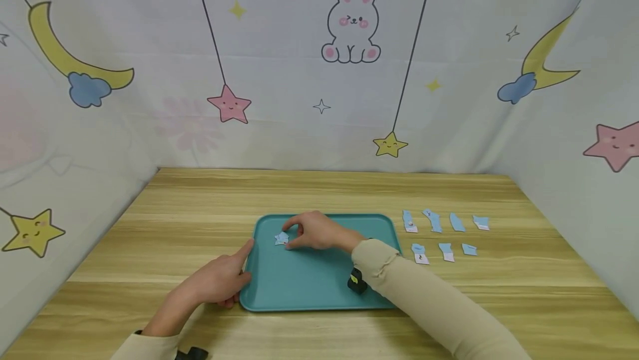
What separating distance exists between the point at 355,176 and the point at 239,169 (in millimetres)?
332

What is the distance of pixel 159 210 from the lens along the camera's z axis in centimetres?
57.5

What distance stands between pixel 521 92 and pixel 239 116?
0.655 m

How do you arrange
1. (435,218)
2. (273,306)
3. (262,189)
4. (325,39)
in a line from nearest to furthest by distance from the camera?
(273,306)
(325,39)
(435,218)
(262,189)

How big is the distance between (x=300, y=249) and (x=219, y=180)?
0.322 meters

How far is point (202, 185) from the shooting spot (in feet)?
2.101

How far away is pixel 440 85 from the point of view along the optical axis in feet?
1.712

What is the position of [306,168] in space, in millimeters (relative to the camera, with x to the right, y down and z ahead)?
(-49, -36, 709)

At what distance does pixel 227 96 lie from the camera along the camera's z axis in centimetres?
56.7

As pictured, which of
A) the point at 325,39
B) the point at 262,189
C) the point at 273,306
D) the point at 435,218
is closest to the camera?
the point at 273,306

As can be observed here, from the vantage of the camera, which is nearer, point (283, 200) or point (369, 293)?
point (369, 293)

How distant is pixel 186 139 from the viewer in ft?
2.099

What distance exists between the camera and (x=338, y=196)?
2.026 feet

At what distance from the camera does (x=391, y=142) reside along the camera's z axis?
2.094 feet

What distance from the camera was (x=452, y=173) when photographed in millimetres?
708

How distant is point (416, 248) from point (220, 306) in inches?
15.19

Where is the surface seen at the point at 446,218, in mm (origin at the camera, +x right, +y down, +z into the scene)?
(288, 101, 572)

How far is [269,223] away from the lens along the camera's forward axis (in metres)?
0.542

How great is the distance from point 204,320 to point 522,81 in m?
0.801

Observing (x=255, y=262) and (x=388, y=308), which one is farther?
(x=255, y=262)

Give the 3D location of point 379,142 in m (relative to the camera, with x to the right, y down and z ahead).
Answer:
(0.147, -0.108, 0.644)

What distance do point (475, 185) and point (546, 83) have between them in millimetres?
295

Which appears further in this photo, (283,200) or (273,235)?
(283,200)
